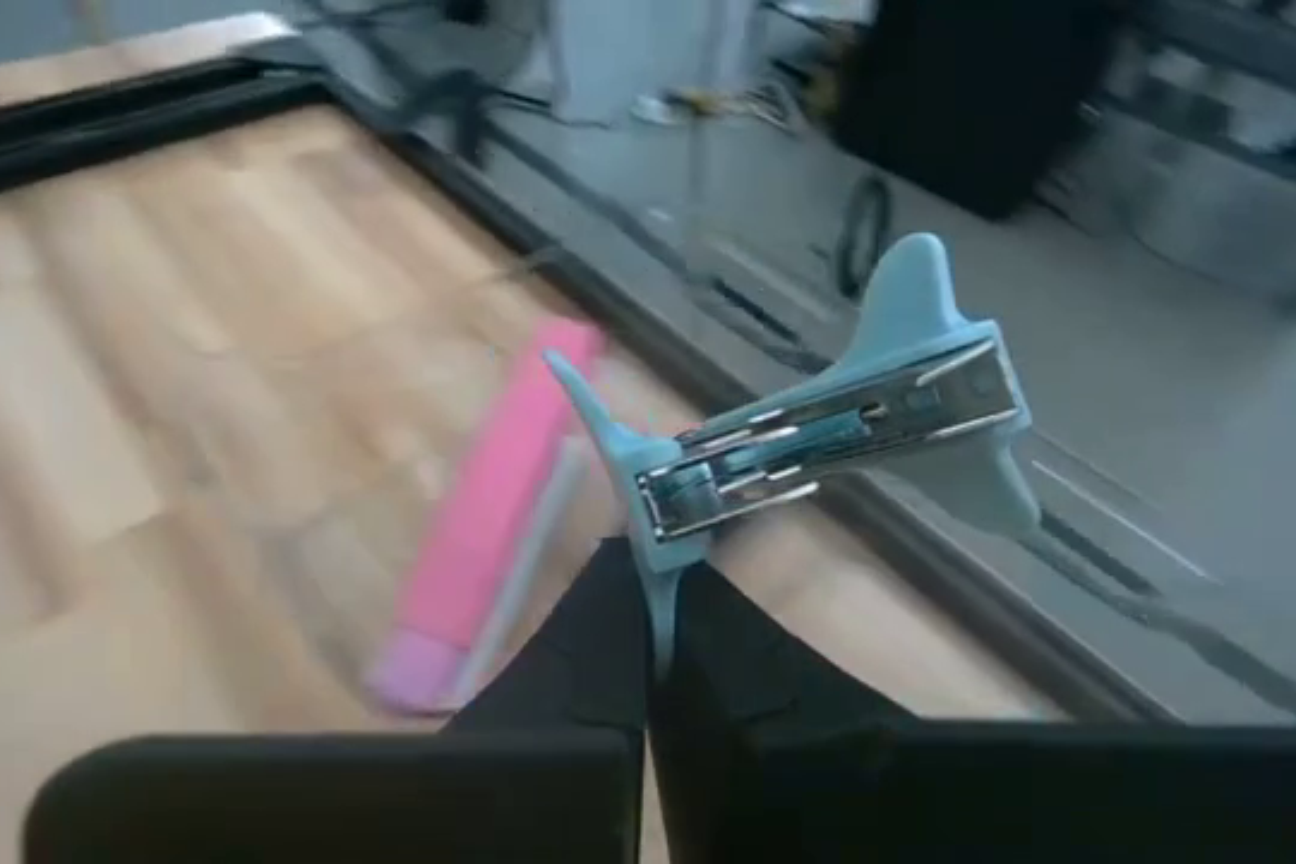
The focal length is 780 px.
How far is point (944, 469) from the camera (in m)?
0.098
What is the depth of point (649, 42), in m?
2.936
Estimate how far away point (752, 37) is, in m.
2.952
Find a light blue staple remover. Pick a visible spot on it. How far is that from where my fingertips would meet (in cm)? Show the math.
Where the fingertips would meet: pixel (640, 570), depth ~ 10.9 cm
Light blue staple remover: pixel (915, 411), depth ~ 9.1 cm
Ahead = object depth - fingertip depth = 9.1 - 10.9 = -1.8 cm
Right of the fingertips ~ 3.0 cm
Down from the fingertips ~ -2.2 cm
Straight-line distance = sqrt(ahead**2 + right**2 + down**2) = sqrt((-1.8)**2 + 3.0**2 + (-2.2)**2) = 4.1 cm
